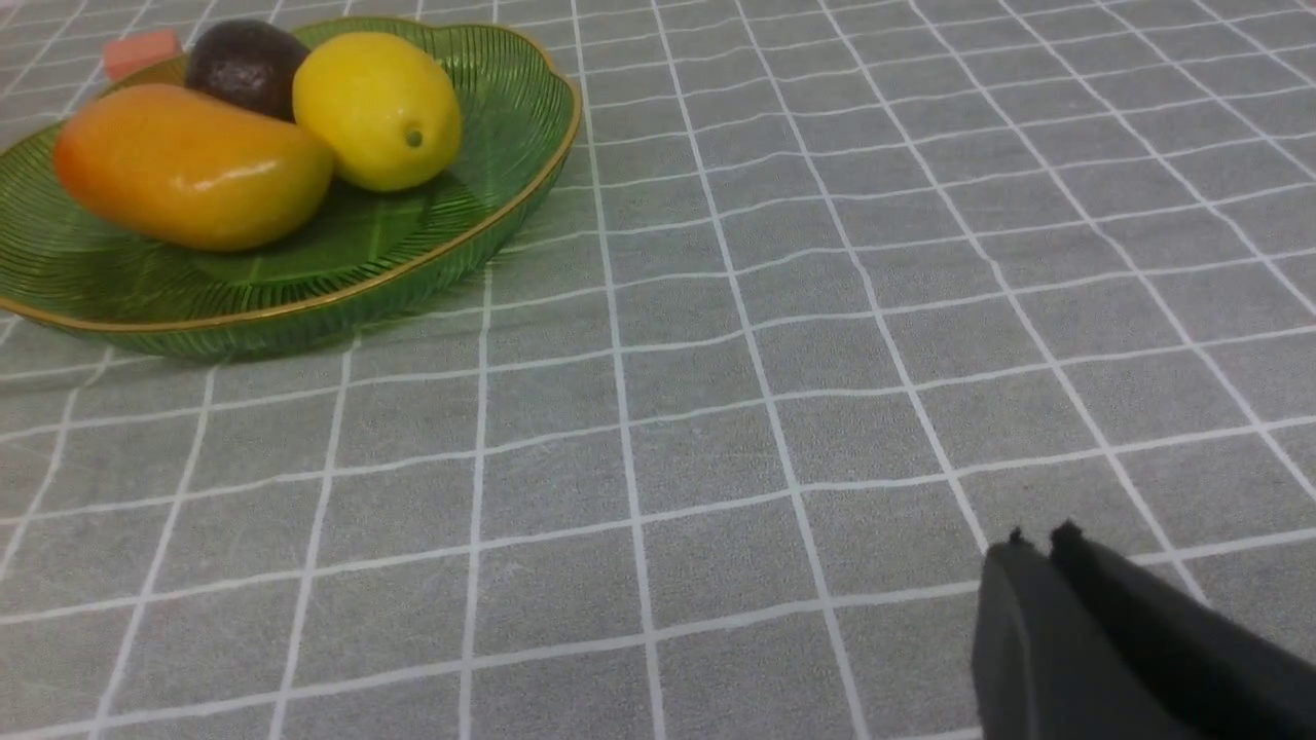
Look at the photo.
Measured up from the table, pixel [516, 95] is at 1.0 inches.
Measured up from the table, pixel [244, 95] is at 2.1 inches.
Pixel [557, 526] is 0.0 inches above the table.
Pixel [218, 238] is 0.9 inches above the table.
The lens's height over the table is 8.4 inches.
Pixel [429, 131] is 1.5 inches above the table.
